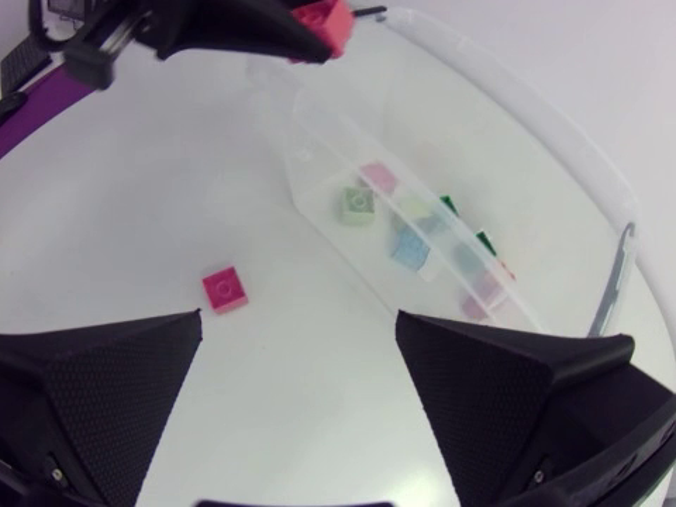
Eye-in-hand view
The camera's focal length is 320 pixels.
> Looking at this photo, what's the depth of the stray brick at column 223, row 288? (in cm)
About 27.6 cm.
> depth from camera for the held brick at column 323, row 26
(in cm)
About 12.6 cm.
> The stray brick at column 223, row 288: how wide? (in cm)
About 3.3 cm.
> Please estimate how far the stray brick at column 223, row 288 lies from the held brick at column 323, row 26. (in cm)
About 22.2 cm.
